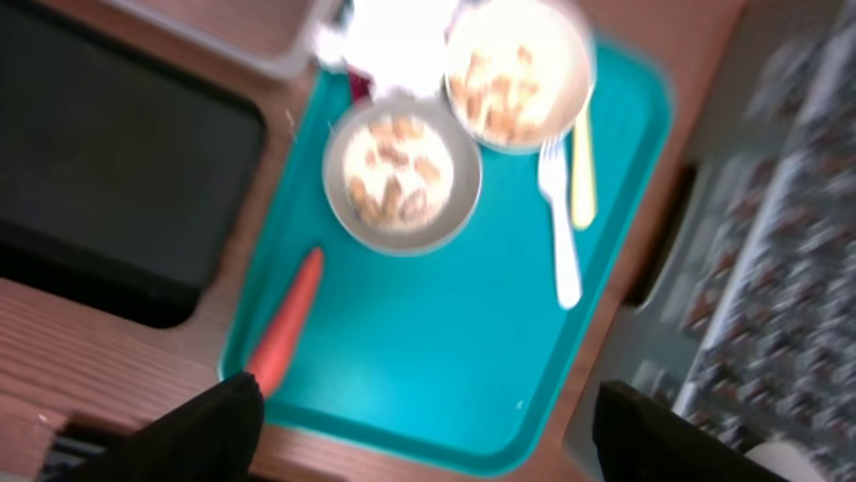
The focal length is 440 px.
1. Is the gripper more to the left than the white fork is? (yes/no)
yes
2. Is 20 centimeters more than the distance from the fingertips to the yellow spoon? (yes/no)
no
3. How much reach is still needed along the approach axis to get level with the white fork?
31.3 centimeters
